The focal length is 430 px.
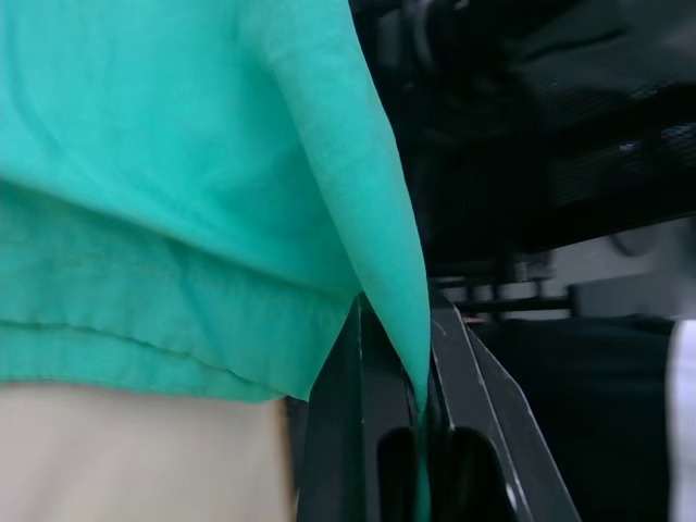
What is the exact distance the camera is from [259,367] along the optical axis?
0.110 metres

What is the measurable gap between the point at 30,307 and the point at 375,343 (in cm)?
9.2

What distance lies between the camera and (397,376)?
6.3cm

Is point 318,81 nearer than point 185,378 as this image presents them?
Yes

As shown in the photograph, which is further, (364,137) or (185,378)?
(185,378)

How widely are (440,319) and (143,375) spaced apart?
8.0 centimetres

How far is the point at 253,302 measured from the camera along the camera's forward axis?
108 mm

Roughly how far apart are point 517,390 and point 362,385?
2.4 centimetres

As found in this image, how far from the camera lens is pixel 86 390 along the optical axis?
112 mm

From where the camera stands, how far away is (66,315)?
106 millimetres

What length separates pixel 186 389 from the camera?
110 millimetres

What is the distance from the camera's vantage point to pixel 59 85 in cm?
11.7

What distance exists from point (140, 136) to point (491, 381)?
105 millimetres

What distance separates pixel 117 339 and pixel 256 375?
3.6 centimetres

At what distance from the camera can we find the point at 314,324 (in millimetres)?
108

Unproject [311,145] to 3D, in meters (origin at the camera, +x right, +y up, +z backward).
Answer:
(-0.006, 0.019, -0.071)

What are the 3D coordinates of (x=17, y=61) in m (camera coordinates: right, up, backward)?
(-0.091, 0.055, -0.116)

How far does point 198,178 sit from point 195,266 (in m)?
0.023

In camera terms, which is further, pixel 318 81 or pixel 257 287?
pixel 257 287

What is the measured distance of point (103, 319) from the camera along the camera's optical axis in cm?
10.7

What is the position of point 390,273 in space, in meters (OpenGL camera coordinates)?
(0.007, -0.002, -0.067)
